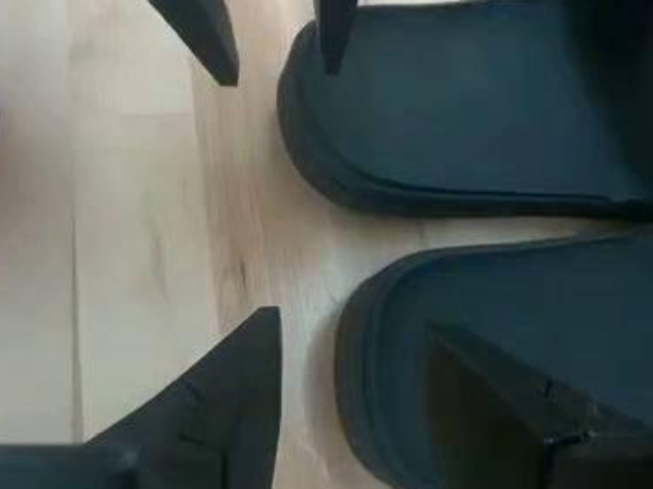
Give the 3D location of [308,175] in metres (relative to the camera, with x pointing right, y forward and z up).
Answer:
(-0.006, 0.192, 0.023)

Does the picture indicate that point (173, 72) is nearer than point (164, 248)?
No

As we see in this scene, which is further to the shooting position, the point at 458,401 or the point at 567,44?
the point at 567,44

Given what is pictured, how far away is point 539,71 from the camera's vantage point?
0.713ft

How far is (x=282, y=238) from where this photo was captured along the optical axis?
0.648 ft

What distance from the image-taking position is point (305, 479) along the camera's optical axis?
0.572 ft

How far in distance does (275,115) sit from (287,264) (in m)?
0.059

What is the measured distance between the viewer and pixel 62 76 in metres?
0.200

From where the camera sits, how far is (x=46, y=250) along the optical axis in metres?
0.179

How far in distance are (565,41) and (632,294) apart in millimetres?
101

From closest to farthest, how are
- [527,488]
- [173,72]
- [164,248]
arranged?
[527,488] < [164,248] < [173,72]

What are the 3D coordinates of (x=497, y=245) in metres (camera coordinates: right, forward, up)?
(0.056, 0.191, 0.000)

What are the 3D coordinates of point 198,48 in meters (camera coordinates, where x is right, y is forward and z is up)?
(-0.033, 0.141, 0.050)

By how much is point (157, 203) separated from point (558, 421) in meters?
0.156

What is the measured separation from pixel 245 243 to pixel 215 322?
29mm

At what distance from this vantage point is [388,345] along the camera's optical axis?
170 millimetres

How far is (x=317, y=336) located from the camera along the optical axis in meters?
0.189

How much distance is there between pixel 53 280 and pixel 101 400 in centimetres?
4.1

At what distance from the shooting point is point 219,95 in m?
0.210

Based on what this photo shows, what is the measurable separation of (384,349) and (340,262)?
4.0 cm

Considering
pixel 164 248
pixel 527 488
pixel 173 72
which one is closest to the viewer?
pixel 527 488

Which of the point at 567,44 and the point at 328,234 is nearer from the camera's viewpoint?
the point at 328,234

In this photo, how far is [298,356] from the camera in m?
0.186
